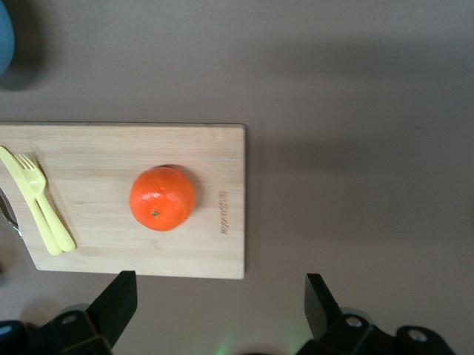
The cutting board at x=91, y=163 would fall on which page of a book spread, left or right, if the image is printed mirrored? right
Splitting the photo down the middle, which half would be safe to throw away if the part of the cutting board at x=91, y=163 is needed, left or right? right
